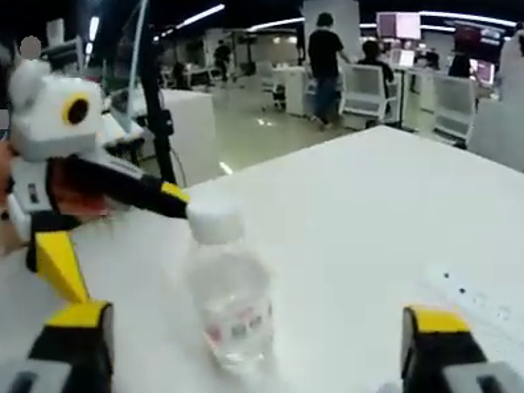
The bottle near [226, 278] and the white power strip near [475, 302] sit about 312mm from each other.
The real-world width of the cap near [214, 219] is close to 30mm.
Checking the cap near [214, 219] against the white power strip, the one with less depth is the cap.
